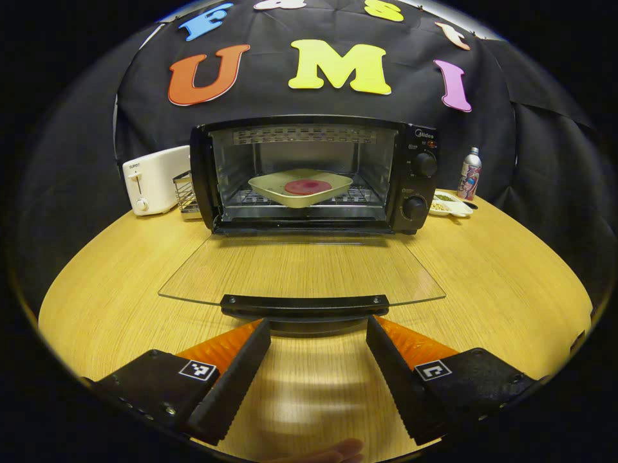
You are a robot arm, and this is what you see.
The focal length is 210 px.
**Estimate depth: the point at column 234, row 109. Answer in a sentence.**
The point at column 234, row 109 has a depth from the camera of 550 mm.

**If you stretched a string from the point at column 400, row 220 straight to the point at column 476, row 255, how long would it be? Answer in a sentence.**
The point at column 400, row 220 and the point at column 476, row 255 are 156 mm apart.

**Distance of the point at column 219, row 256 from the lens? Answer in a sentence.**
In camera coordinates, the point at column 219, row 256 has a depth of 275 mm.

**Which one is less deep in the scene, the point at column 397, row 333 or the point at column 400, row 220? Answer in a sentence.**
Of the point at column 400, row 220 and the point at column 397, row 333, the one nearer the lens is the point at column 397, row 333.

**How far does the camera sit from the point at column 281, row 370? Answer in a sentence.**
The point at column 281, row 370 sits 131 mm from the camera.

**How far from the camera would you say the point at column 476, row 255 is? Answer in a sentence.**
In this image, the depth of the point at column 476, row 255 is roughly 257 mm.

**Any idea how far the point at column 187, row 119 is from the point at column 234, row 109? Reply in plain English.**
Straight-line distance, the point at column 187, row 119 to the point at column 234, row 109: 183 mm.

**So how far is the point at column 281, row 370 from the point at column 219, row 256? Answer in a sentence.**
Taking depth into account, the point at column 281, row 370 and the point at column 219, row 256 are 198 mm apart.

